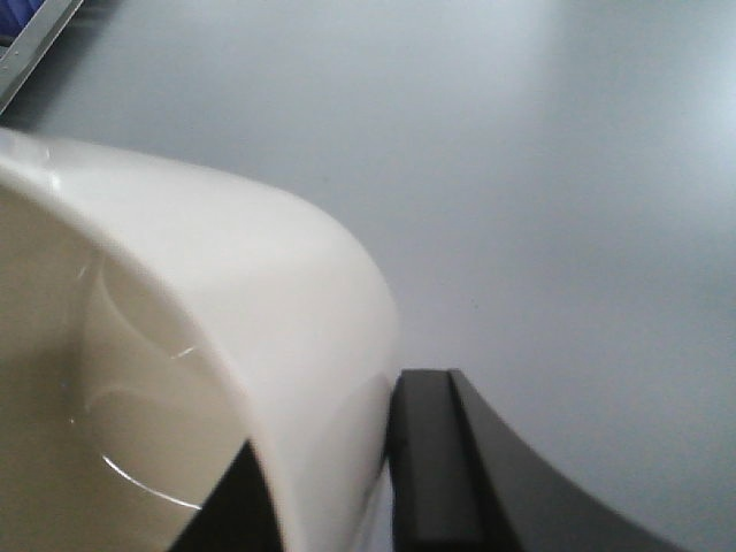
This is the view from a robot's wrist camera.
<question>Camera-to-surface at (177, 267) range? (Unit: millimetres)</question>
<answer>86mm</answer>
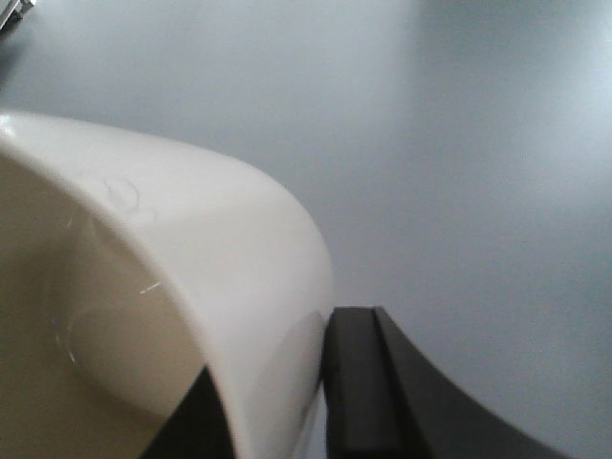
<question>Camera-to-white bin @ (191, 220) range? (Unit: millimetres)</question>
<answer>88mm</answer>
